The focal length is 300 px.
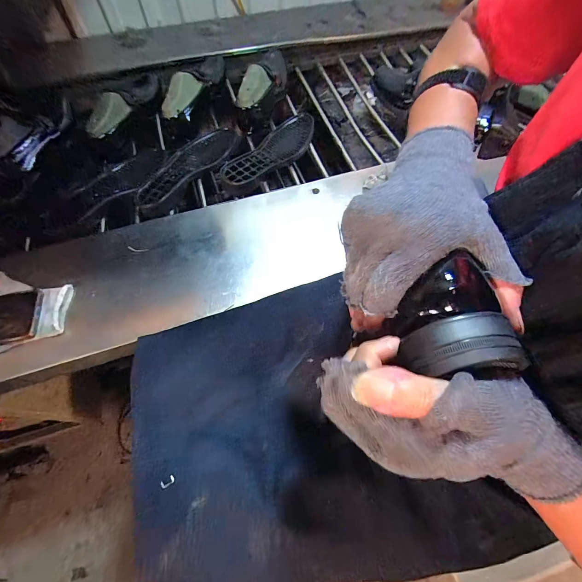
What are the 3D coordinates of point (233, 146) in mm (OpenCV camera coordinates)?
(-125, -311, 638)

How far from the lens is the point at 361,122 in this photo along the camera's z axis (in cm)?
84.0

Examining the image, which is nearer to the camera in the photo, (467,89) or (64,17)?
(467,89)

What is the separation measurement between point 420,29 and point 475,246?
1003mm

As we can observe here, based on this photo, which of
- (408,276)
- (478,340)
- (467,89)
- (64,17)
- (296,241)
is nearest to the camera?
(478,340)

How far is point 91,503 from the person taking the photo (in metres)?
0.947

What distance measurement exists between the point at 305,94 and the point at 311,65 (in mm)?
89

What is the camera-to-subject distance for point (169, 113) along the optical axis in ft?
2.065

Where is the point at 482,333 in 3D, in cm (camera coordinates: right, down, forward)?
(10.9, 2.4, 16.9)

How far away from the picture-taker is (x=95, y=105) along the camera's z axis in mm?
699

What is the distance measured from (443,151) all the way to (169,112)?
0.606 meters

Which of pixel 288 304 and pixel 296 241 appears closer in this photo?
pixel 288 304

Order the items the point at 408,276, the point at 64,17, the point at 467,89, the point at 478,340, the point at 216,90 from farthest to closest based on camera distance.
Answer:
the point at 64,17 > the point at 216,90 > the point at 467,89 > the point at 408,276 > the point at 478,340

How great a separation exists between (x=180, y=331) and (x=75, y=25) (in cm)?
102.4

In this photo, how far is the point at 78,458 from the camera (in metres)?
0.968

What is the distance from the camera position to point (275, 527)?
317 mm

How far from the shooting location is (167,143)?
2.169 feet

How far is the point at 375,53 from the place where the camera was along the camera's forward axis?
0.825 m

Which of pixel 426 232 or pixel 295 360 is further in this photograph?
pixel 295 360

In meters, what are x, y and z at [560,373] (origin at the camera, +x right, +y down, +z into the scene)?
(0.182, 0.056, 0.200)

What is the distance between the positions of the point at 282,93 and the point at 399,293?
2.459 feet

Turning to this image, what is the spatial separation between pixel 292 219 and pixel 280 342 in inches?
10.08

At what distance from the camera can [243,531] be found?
0.311 m
